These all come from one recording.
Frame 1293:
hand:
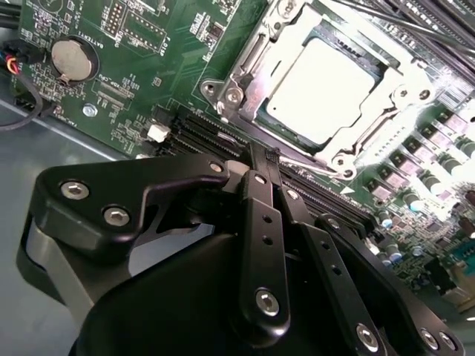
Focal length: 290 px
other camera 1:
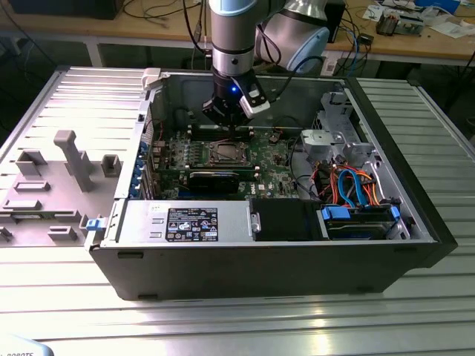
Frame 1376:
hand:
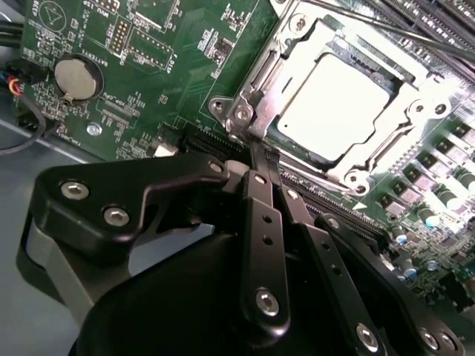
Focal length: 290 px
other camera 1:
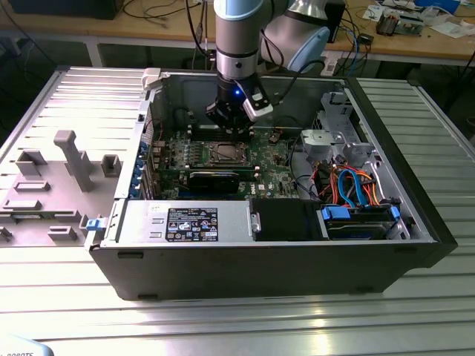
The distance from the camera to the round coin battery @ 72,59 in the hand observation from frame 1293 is 5.7 inches.
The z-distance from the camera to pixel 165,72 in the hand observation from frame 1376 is 5.6 inches.
